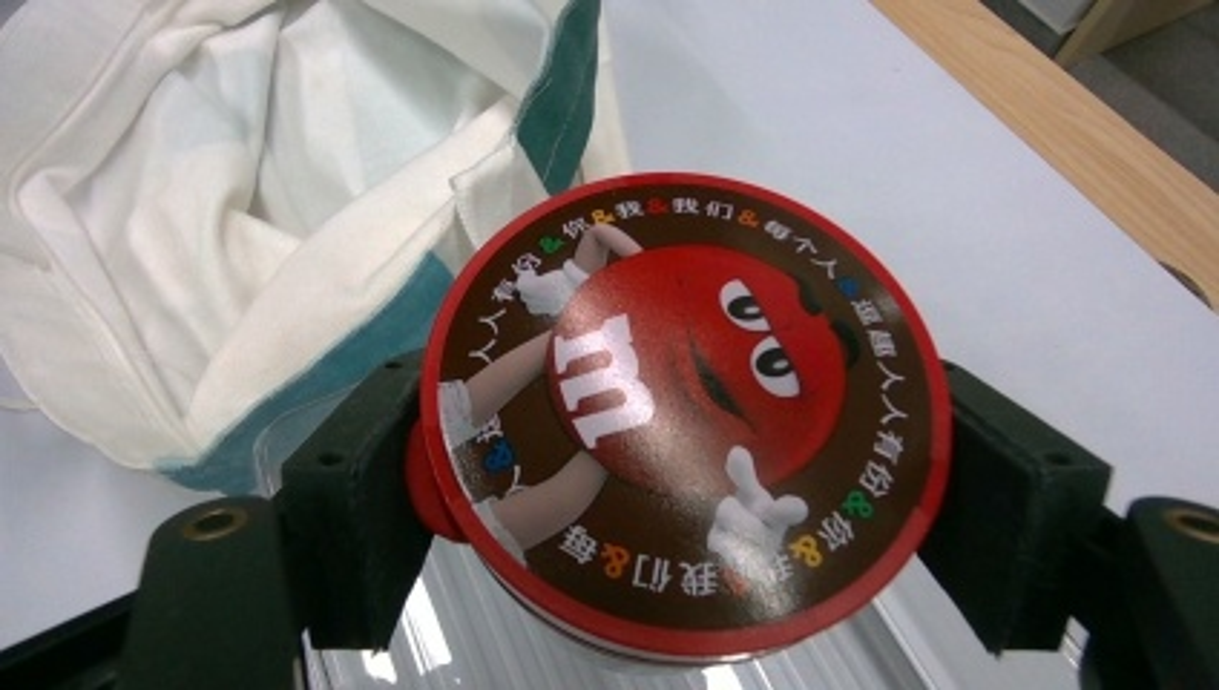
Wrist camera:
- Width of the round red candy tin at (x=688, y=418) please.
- ~0.064m
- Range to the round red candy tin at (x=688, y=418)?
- ~0.077m
